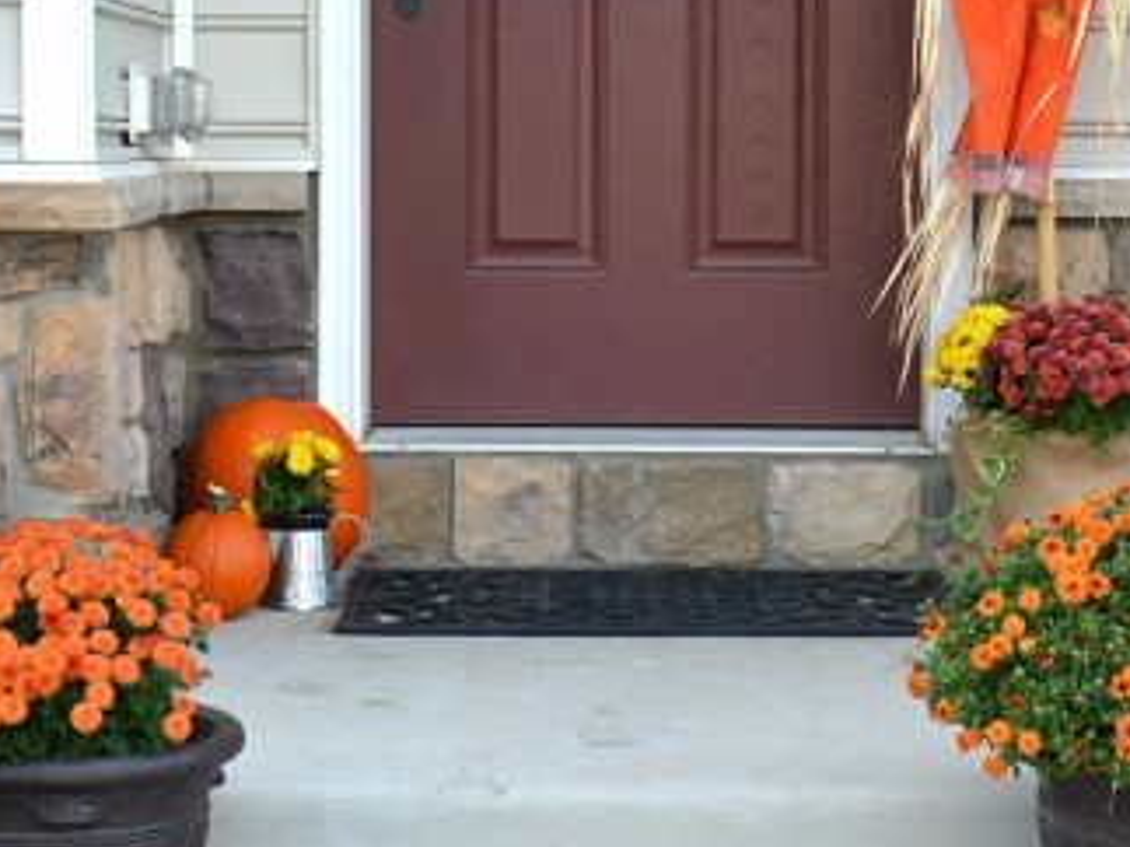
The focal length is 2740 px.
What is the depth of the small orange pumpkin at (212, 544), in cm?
385.1
